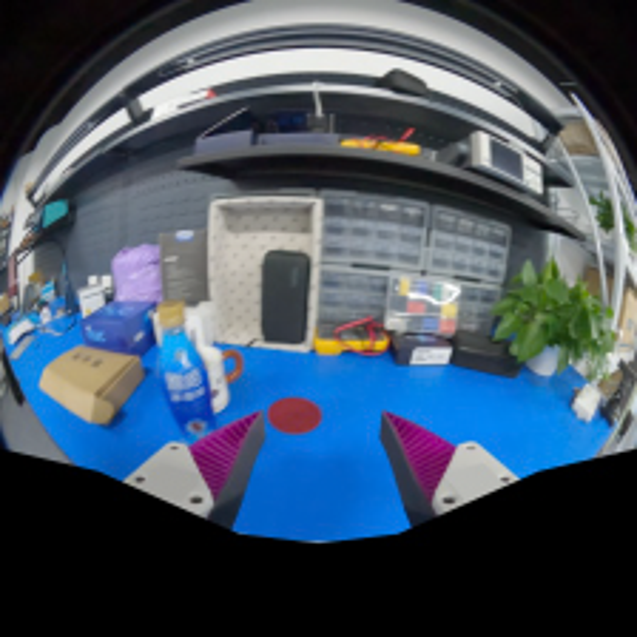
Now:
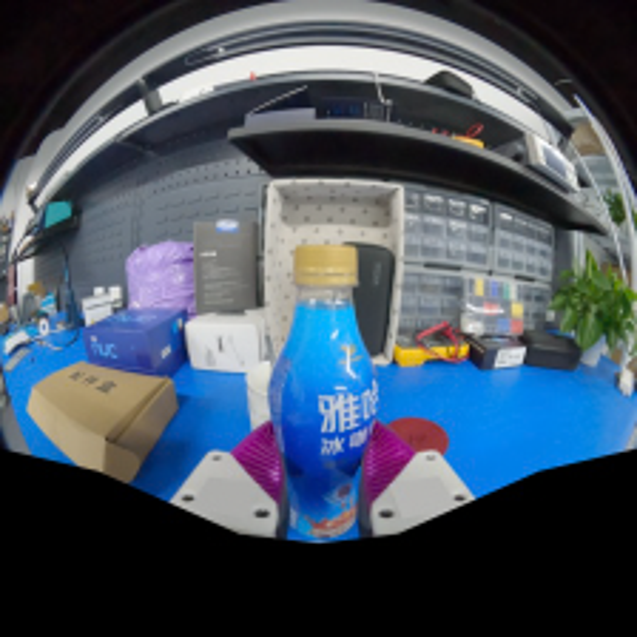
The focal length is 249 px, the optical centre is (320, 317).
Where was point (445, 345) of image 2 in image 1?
[360, 339]
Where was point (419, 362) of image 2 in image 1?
[335, 352]
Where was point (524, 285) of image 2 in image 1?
[464, 286]
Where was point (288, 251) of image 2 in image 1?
[232, 254]
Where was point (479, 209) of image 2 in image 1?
[413, 211]
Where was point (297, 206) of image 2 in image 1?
[239, 216]
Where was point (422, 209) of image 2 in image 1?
[351, 214]
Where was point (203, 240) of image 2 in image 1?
[166, 247]
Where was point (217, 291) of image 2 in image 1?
[178, 288]
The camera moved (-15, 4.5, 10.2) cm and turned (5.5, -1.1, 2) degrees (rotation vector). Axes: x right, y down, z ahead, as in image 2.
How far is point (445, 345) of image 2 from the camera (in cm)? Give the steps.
Match in image 1: (360, 339)
Lens distortion: too large to triangulate
Depth ~ 47.2 cm
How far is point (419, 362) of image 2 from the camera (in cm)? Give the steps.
Match in image 1: (335, 352)
Lens distortion: too large to triangulate
Depth ~ 47.3 cm
